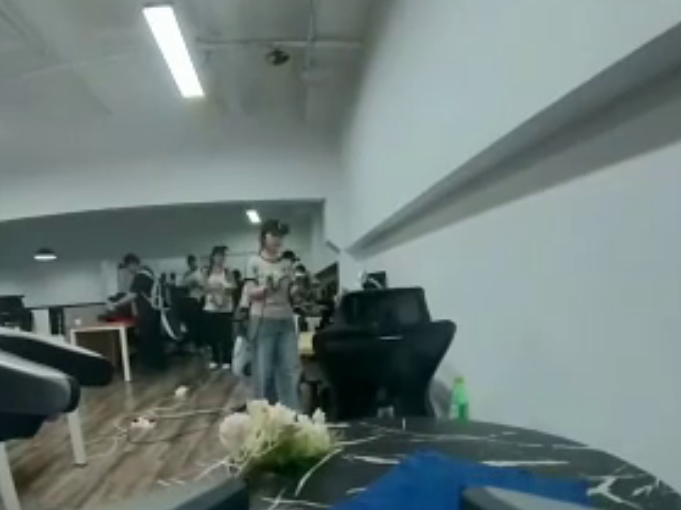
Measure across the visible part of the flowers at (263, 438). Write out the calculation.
Physical size ≈ 20.6 cm
Opposite edges: (218, 438), (333, 438)
Size in pixels = 333 - 218 = 115 px
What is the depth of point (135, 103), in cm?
348.0
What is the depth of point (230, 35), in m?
2.65
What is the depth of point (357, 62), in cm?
295.9
